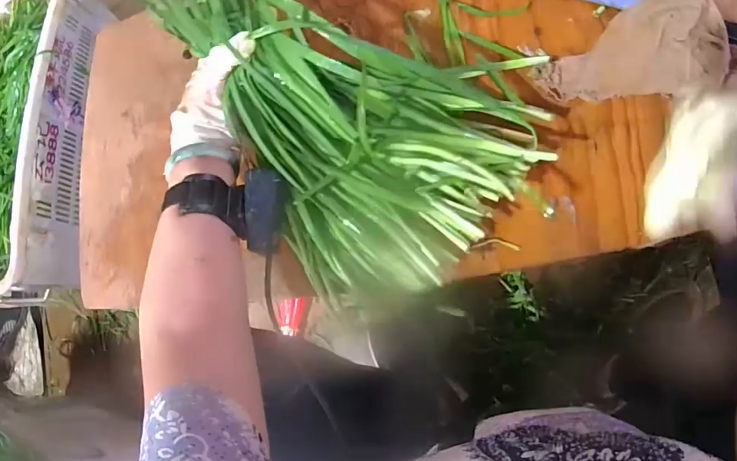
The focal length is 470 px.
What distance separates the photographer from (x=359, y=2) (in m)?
0.47

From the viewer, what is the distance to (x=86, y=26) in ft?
2.58

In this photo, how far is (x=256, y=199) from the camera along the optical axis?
0.38 m

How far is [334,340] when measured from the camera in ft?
2.74

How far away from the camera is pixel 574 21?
41.0 cm

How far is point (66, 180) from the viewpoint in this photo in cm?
74.2

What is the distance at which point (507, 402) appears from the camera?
72.3cm

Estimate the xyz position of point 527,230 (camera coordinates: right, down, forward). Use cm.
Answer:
(14.2, 0.2, 40.8)

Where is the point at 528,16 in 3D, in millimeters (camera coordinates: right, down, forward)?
(161, -215, 424)

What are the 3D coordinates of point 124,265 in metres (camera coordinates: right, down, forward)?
(-0.295, 0.049, 0.516)

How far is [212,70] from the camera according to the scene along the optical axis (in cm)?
38.4

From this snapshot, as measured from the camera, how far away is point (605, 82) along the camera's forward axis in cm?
39.0
